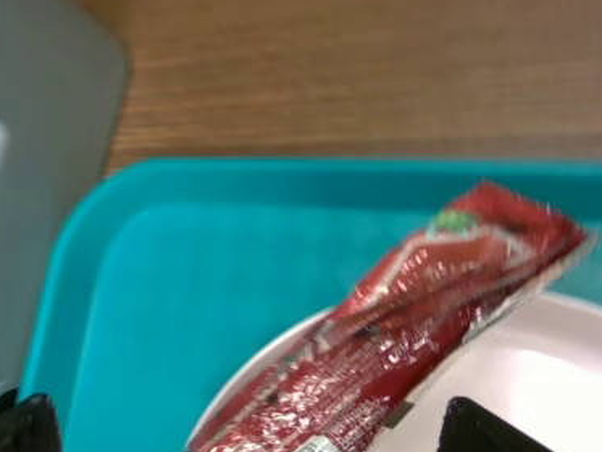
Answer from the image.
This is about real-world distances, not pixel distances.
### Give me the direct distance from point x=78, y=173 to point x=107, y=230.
2.9 cm

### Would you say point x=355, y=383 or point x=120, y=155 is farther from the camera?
point x=120, y=155

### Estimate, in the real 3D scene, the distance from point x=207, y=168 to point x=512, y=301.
11.7 cm

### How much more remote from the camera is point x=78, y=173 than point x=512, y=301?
8.7 cm

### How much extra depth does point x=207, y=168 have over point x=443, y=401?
3.6 cm

